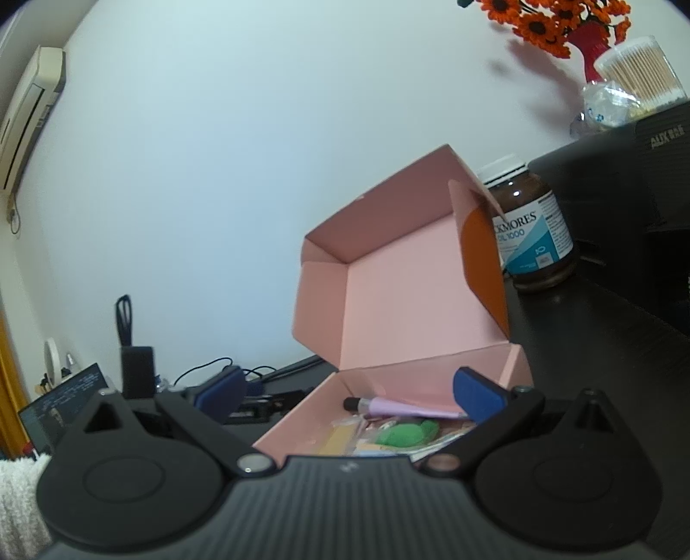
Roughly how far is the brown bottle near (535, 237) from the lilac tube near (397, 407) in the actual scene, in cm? 24.8 cm
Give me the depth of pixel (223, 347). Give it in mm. 709 mm
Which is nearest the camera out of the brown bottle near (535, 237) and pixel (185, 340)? the brown bottle near (535, 237)
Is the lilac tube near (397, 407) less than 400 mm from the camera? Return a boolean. true
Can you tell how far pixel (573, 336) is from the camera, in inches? 8.9 in
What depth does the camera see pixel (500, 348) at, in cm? 17.7 cm
